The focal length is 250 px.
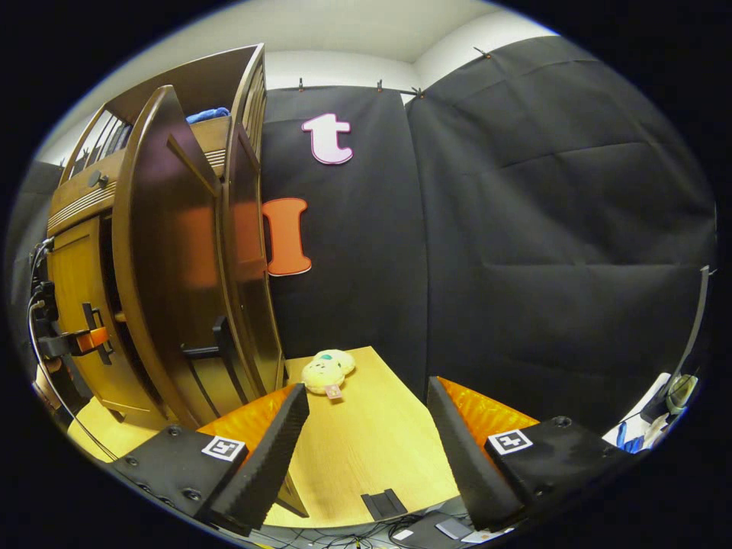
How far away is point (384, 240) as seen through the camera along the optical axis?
1047 millimetres

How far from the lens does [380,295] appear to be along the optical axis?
107.0 centimetres

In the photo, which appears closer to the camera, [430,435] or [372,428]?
[430,435]

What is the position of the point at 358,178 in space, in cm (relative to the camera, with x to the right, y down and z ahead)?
(-3.0, -47.9, 98.9)

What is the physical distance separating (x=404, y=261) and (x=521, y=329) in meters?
0.597

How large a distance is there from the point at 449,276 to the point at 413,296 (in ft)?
0.681

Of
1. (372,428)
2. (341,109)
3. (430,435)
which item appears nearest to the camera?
(430,435)

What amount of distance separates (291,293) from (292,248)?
0.210 metres

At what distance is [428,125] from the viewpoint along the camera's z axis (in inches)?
36.66

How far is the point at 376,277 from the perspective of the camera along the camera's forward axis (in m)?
1.056

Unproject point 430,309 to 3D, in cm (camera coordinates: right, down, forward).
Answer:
(29.8, 18.1, 108.6)

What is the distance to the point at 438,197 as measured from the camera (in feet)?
3.206

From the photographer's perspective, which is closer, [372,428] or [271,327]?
[372,428]

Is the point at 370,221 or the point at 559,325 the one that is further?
the point at 370,221

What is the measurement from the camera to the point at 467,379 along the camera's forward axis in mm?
915

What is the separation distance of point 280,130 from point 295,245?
604 mm

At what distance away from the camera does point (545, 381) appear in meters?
0.595

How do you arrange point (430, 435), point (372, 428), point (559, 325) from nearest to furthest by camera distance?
1. point (430, 435)
2. point (372, 428)
3. point (559, 325)

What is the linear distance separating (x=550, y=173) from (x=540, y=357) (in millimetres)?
681

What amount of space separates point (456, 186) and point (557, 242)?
0.486 meters

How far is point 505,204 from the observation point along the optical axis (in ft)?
2.348

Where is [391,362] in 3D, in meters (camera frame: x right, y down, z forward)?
(0.126, 0.486, 1.110)

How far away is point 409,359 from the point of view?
1.126 m
